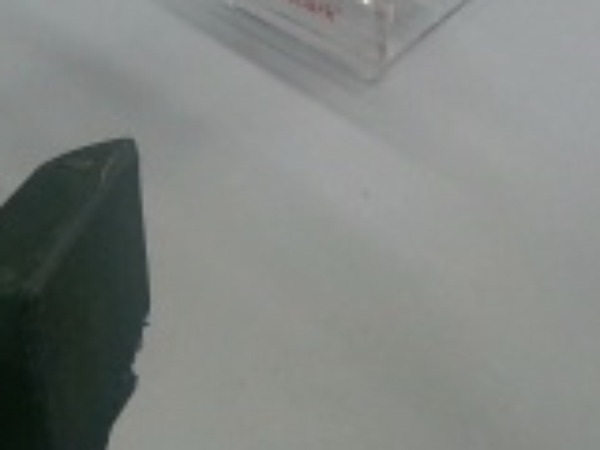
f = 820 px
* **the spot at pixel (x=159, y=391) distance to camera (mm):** 211
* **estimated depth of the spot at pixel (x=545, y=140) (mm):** 254
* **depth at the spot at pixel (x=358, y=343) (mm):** 215
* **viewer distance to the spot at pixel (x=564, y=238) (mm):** 230
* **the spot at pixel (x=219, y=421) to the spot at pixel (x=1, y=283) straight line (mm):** 139
